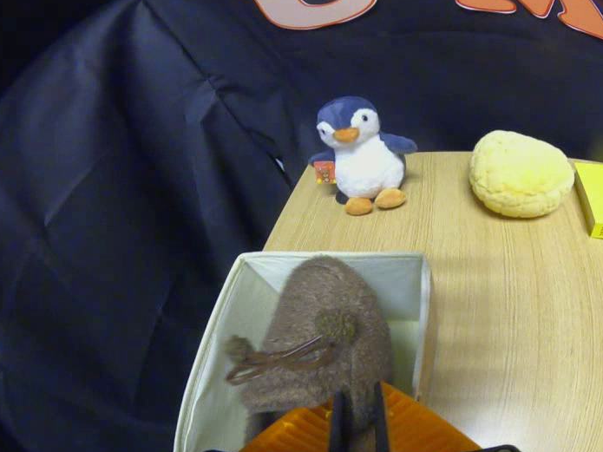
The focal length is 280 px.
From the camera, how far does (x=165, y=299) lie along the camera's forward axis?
69.2cm

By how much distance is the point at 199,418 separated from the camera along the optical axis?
18.6 centimetres

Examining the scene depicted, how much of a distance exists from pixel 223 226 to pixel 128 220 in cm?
31.3

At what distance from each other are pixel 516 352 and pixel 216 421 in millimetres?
345

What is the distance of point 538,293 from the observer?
26.6cm

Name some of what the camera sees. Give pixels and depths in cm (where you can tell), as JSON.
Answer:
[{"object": "wooden table", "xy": [557, 330], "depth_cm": 21.9}, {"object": "fuzzy brown shoe", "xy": [323, 339]}, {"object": "open storage box", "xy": [211, 382], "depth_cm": 21.5}]

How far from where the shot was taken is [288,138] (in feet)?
2.863

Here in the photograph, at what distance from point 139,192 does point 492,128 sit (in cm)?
89.2

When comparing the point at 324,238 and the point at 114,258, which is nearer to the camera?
the point at 324,238

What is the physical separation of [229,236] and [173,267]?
0.220m

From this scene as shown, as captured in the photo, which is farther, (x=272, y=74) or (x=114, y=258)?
(x=272, y=74)

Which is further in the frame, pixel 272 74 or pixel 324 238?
pixel 272 74

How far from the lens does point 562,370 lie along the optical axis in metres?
0.180

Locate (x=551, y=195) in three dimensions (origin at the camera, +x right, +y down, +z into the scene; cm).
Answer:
(34.4, -7.0, 28.9)

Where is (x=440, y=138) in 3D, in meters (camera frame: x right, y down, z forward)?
(0.325, -0.264, 0.619)

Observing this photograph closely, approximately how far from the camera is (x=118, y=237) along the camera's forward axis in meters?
0.617

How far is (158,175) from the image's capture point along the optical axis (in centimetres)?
76.4

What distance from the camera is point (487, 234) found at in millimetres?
367
